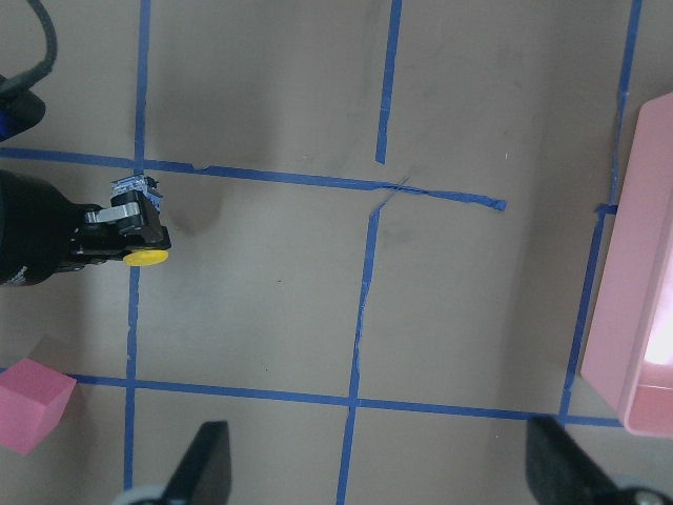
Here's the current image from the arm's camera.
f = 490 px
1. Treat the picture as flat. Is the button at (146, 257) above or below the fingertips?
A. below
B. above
B.
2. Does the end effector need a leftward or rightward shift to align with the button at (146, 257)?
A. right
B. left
B.
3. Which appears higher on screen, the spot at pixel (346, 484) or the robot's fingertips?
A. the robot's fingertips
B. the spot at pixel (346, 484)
A.
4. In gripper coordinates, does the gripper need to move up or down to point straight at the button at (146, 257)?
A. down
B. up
B.
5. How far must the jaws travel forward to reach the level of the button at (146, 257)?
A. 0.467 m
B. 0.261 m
B.
